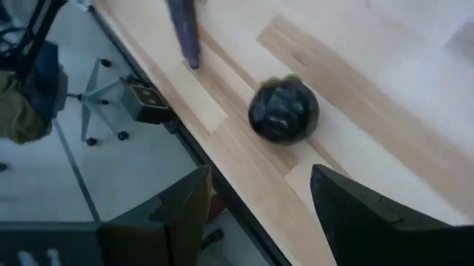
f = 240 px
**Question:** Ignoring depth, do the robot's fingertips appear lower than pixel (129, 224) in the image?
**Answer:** No

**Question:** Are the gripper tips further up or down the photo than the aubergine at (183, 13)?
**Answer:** Down

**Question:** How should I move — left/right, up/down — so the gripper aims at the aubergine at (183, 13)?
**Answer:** Left by 8.5 centimeters; up by 9.2 centimeters

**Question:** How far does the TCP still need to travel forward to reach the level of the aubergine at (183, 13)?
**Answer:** Approx. 24.8 centimeters

